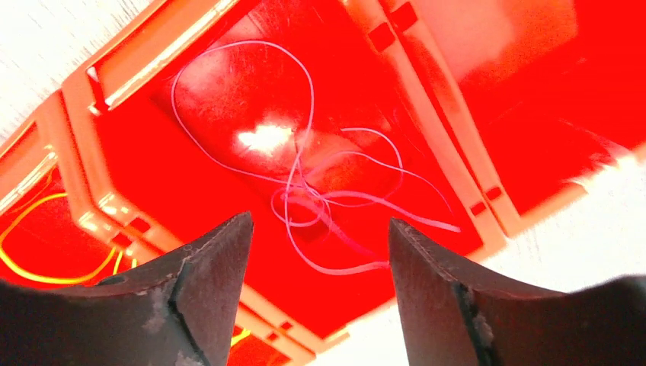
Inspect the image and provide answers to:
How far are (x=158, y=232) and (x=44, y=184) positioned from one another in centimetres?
9.7

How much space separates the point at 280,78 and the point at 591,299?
17.0 cm

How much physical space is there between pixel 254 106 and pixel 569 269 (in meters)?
0.332

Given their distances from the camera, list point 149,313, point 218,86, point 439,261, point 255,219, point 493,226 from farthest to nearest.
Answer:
point 255,219
point 218,86
point 493,226
point 439,261
point 149,313

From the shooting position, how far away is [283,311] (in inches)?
6.58

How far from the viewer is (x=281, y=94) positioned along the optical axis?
18.7 centimetres

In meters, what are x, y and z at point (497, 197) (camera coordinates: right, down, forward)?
(0.079, 0.006, 0.150)

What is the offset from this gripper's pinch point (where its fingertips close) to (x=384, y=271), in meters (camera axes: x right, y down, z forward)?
(0.037, 0.032, 0.037)

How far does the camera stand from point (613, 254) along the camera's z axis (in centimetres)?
31.6

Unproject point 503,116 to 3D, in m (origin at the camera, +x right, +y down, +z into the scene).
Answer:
(0.117, -0.044, 0.215)

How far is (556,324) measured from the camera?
0.151ft

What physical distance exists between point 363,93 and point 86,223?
0.488 feet

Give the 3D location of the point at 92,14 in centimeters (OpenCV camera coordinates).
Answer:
(-11.1, -8.1, 15.6)

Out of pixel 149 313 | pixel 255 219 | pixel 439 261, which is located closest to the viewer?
pixel 149 313

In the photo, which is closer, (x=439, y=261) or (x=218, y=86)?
(x=439, y=261)

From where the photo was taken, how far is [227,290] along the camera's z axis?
4.46 inches

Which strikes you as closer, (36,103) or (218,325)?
(218,325)

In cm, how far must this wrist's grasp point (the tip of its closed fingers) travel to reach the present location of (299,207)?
7.9

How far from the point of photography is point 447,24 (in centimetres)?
18.2

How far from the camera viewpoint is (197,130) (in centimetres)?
19.0

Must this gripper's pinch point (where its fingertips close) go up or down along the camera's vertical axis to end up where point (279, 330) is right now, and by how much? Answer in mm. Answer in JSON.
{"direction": "down", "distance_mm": 59}

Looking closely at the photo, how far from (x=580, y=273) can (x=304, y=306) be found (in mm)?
301

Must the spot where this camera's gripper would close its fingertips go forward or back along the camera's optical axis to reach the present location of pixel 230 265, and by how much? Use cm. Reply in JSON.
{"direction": "back", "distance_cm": 3.2}

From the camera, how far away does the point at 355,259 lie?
0.681 ft

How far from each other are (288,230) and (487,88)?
0.524ft

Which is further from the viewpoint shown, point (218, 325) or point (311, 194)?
point (311, 194)

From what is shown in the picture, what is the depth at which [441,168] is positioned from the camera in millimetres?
136
